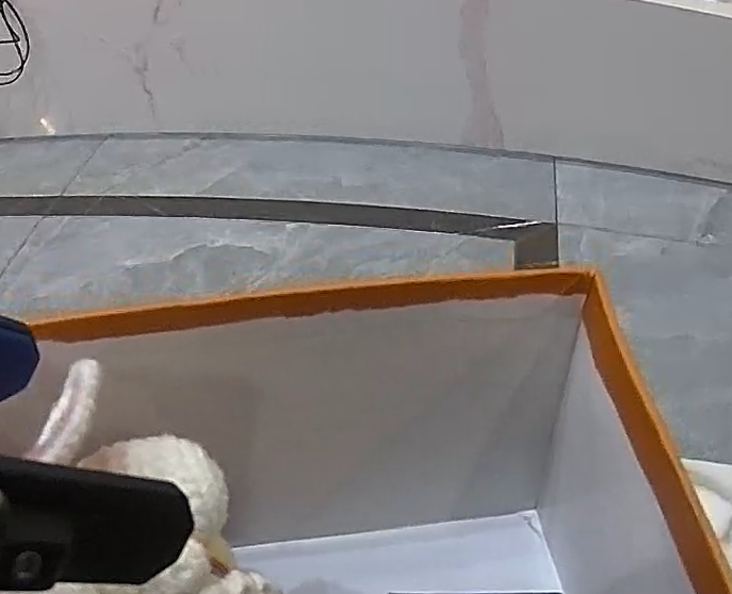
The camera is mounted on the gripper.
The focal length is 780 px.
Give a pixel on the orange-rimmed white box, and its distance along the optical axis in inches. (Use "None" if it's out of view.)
(304, 306), 8.4 inches
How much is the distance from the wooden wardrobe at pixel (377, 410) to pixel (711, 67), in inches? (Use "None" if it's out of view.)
None
